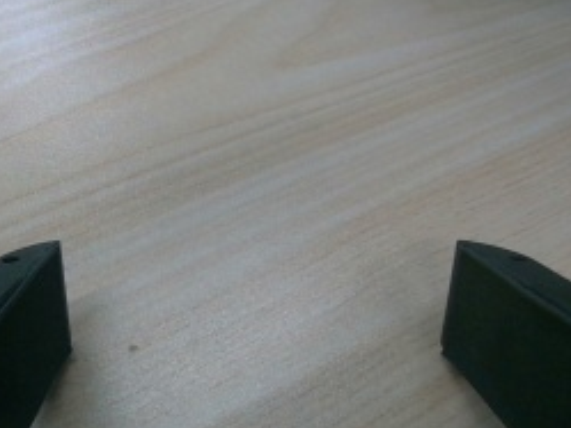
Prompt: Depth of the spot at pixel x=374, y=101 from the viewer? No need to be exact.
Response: Its depth is about 15 centimeters.

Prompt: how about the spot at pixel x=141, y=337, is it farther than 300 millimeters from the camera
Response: no

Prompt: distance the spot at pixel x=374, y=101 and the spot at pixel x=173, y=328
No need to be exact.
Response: Roughly 9 centimeters.

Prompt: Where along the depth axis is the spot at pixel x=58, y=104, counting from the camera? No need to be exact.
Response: 13 centimeters or so.

